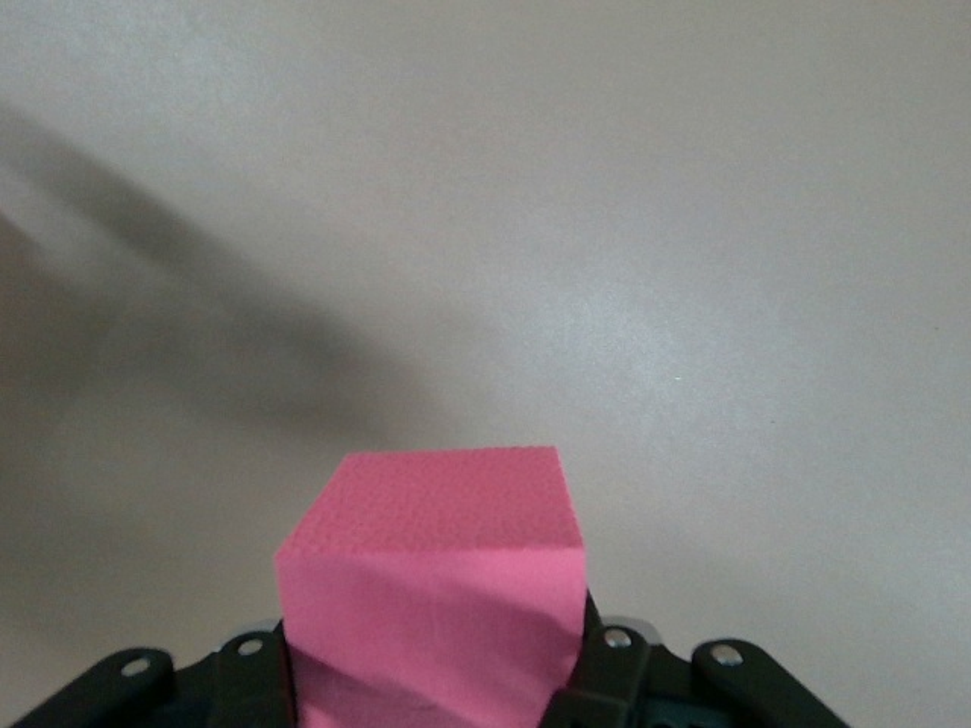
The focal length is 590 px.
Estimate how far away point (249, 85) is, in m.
0.32
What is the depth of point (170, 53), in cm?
32.0
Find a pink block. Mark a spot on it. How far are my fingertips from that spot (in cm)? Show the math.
Where the fingertips would meet: pixel (450, 580), depth ≈ 16.4 cm
Pink block: pixel (433, 572), depth ≈ 11.0 cm
Ahead = object depth - fingertip depth = 11.0 - 16.4 = -5.4 cm
Right of the fingertips ≈ 0.0 cm
Down from the fingertips ≈ -2.1 cm
Distance = √(ahead² + right² + down²) = √((-5.4)² + 0.0² + (-2.1)²) = 5.8 cm
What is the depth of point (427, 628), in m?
0.11
